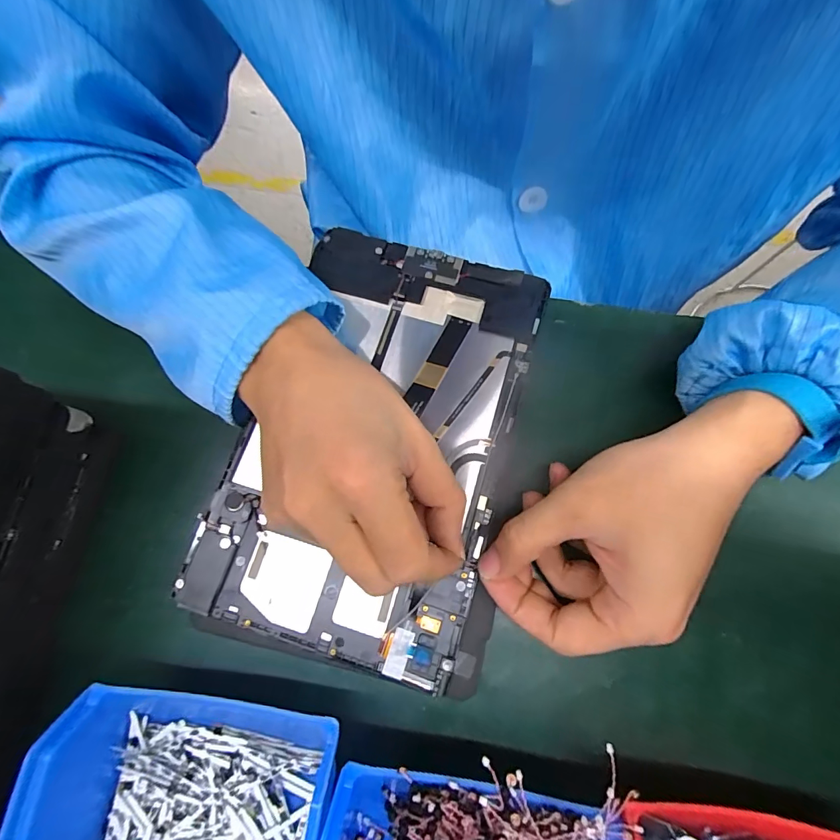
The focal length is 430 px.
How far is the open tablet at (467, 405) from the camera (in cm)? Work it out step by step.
Opposite edges: (438, 252), (322, 661)
Real size ≈ 24.7 cm
Apparent size = √((438 - 322)² + (661 - 252)²) = 425 px
Depth = focal length · real size / apparent size = 430 · 24.7 / 425 = 25.0 cm
